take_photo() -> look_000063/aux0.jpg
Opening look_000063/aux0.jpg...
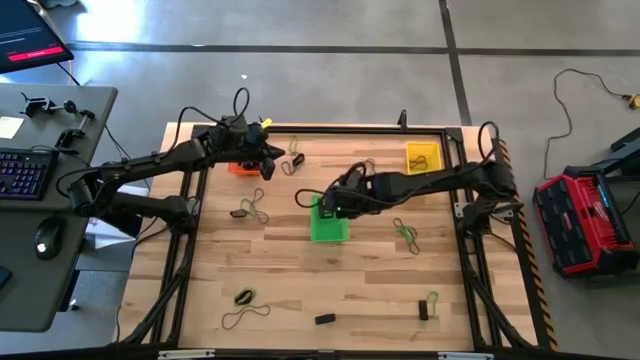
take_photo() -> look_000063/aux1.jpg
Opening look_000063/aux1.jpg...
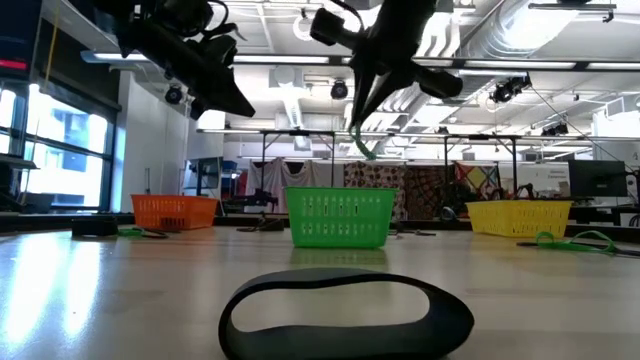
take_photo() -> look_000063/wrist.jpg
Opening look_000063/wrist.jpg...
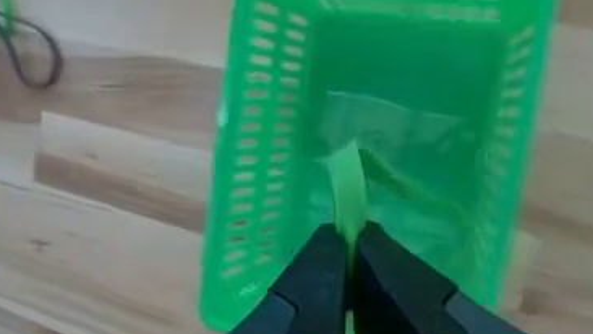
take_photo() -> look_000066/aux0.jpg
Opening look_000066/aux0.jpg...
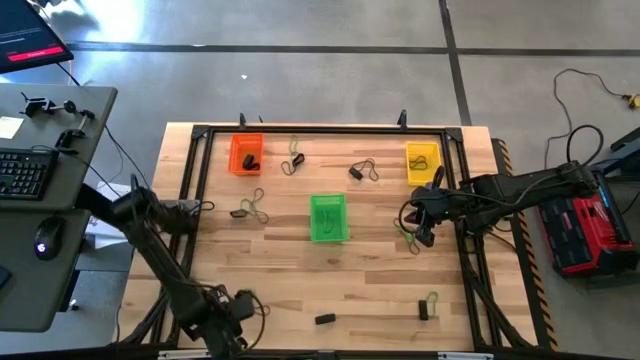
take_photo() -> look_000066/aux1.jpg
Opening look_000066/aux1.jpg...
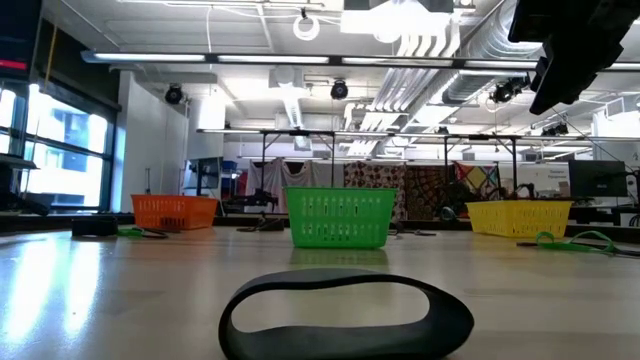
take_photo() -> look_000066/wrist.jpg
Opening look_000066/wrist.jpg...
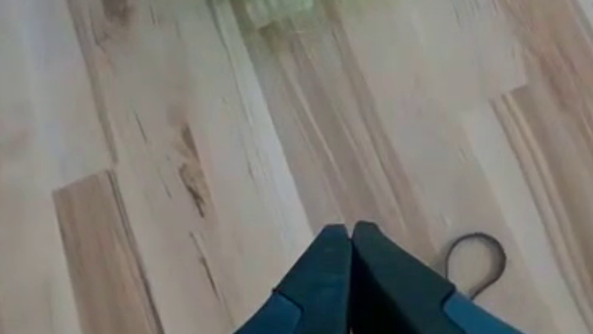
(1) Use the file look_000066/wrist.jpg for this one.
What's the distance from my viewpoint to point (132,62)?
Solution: 30.6 centimetres
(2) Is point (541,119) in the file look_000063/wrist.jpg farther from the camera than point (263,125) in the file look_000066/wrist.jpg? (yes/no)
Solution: no
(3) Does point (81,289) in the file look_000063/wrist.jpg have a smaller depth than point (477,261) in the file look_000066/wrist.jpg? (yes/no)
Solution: no
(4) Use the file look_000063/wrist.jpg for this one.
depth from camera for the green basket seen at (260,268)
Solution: 24.7 centimetres
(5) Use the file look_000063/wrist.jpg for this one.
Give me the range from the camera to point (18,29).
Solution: 31.5 centimetres
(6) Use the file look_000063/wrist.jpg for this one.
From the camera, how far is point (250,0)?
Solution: 20.2 centimetres
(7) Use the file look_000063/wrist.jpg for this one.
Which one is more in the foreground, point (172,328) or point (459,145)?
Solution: point (459,145)
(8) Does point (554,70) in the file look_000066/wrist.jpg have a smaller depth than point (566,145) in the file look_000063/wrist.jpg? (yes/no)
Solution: no
